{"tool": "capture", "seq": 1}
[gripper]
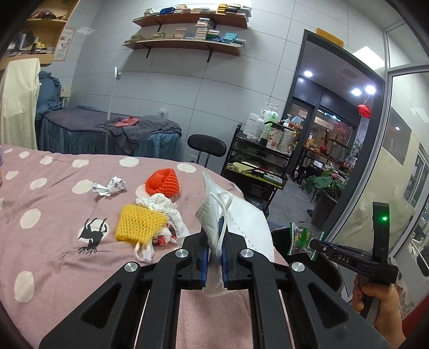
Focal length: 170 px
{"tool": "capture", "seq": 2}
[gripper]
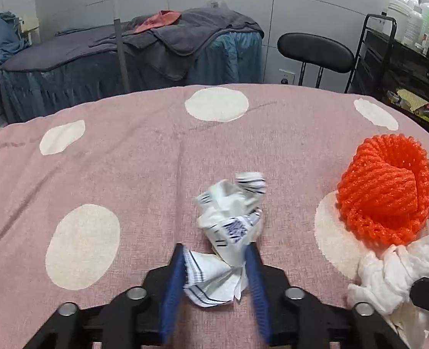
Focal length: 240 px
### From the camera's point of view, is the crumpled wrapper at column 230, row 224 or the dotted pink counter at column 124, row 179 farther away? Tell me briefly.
The dotted pink counter is farther.

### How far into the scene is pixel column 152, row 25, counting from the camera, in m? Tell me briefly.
It's 0.58 metres away.

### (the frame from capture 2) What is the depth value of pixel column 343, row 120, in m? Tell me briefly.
The depth is 0.23 metres.

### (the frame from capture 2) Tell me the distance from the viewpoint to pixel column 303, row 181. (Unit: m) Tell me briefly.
Estimated at 0.17 metres.

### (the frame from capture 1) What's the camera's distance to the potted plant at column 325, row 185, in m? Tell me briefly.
1.76 metres, roughly.

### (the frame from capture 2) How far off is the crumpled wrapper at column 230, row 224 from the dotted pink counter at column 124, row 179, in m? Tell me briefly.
Close to 0.11 metres.

